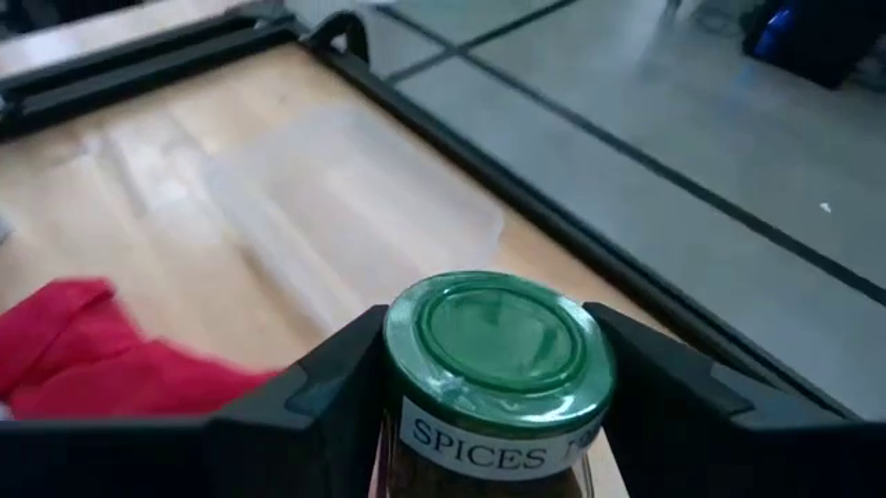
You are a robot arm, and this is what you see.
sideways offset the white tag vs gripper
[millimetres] Left: 3 millimetres
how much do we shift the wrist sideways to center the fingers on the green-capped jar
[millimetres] Right: 1 millimetre
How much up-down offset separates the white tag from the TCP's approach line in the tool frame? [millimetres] Down: 7 millimetres
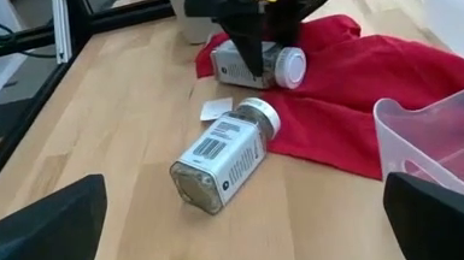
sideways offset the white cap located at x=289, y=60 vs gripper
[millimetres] Right: 73 millimetres
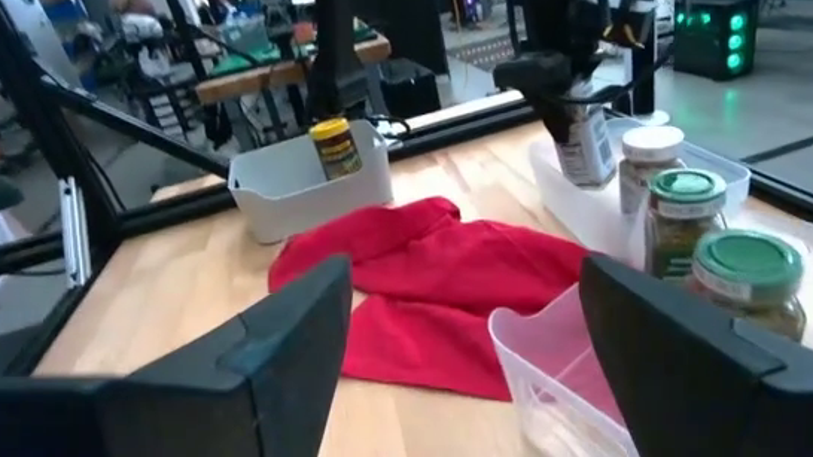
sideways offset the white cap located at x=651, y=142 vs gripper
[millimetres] Right: 163 millimetres
